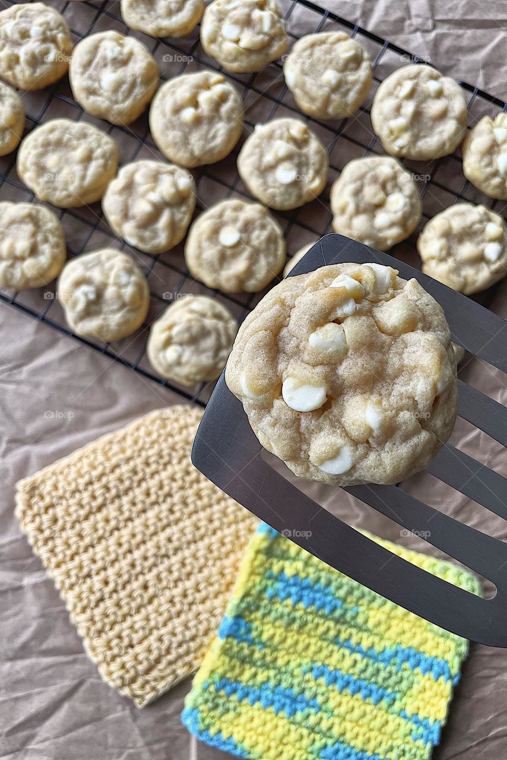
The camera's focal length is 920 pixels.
Q: What's the distance to the spot at (x=336, y=324) from the camera position?
A: 24.0 cm.
Q: Check: the baked cookie at (x=347, y=375) nearer than 41 cm to camera?
A: Yes.
Q: Work out how far the white chocolate chip at (x=303, y=395) is from the camera's viewpoint.
A: 23.7 cm.
